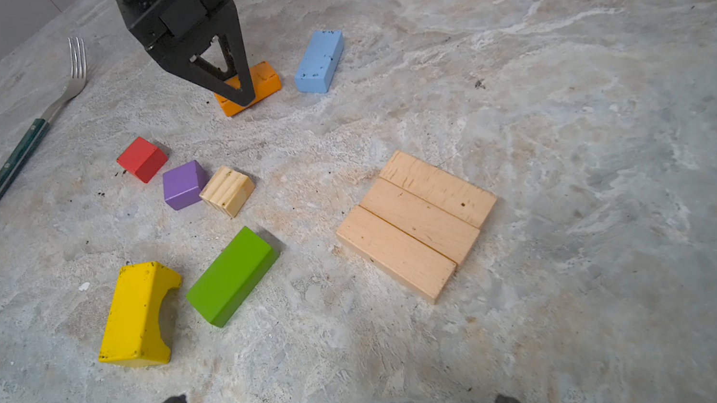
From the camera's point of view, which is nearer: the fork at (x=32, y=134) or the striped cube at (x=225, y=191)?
Closer: the striped cube

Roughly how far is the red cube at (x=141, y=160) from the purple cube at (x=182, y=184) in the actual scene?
5.7 cm or so.

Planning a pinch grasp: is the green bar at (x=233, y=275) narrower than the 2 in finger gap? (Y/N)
Y

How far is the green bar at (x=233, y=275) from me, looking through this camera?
Around 21.7 cm.

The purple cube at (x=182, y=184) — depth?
Roughly 26.1 cm from the viewpoint.

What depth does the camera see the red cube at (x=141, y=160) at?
Roughly 28.4 cm from the viewpoint.

